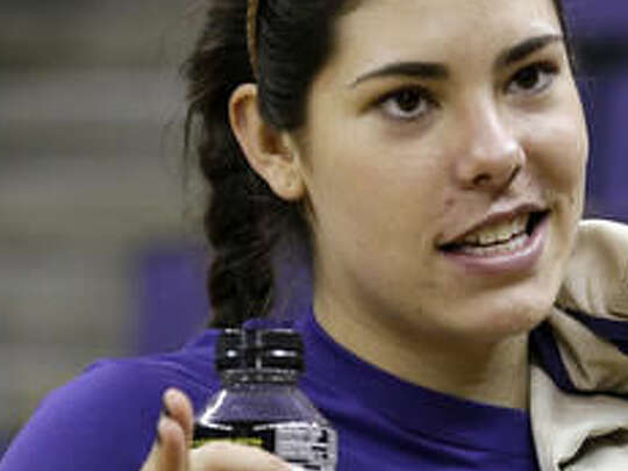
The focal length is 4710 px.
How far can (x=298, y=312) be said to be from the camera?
415 cm

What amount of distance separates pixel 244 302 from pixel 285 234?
0.08 m

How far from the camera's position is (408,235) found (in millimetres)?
3597

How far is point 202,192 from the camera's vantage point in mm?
4295

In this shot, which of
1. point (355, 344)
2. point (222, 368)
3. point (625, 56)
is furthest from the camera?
point (625, 56)

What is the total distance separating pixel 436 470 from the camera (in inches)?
144

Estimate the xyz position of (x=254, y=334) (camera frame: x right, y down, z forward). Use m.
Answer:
(-0.04, 0.07, 3.18)

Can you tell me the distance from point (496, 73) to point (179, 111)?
75 centimetres

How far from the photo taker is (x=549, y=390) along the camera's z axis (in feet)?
12.4

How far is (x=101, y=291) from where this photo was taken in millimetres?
10573

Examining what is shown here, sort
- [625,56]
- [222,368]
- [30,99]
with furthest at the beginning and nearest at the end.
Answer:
[30,99]
[625,56]
[222,368]

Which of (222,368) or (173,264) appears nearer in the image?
(222,368)

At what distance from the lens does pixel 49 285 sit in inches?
420

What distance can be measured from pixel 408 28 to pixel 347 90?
0.27 ft

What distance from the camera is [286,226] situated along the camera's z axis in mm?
4009

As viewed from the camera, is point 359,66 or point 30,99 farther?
point 30,99

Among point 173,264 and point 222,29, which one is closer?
point 222,29

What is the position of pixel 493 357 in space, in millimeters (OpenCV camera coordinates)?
(144, 98, 3781)

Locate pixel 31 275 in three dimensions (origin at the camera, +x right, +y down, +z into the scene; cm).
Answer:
(-65, 9, 1082)

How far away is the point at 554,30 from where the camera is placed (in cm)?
368

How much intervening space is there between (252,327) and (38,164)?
320 inches

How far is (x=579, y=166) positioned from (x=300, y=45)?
256 millimetres

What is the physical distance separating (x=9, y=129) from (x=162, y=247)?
7.06ft
